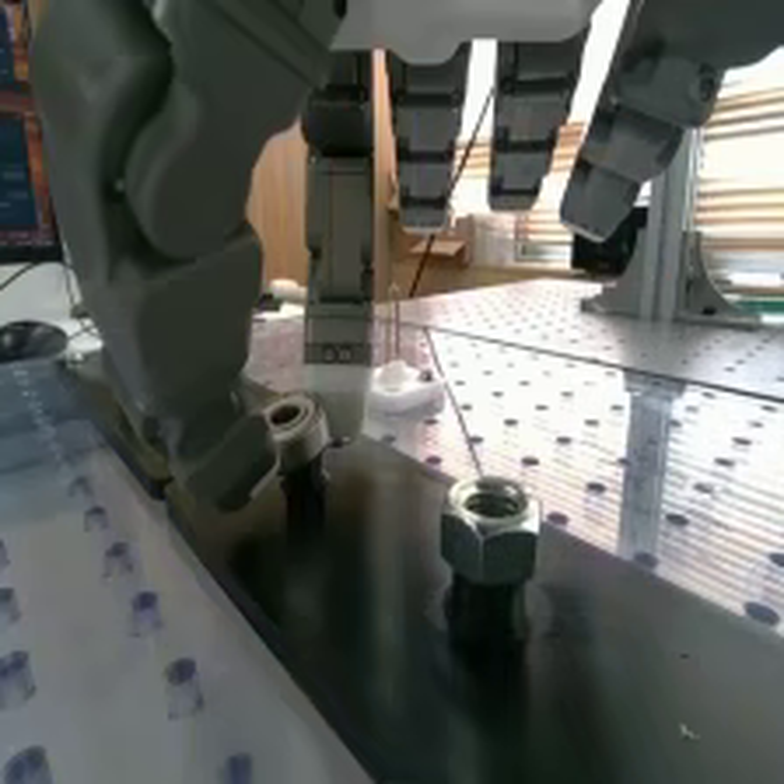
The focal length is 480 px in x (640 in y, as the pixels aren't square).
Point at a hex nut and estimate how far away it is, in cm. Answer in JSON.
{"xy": [488, 523], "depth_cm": 8.7}
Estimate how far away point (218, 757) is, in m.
0.078
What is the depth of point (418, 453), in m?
0.181
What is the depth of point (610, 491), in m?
0.154
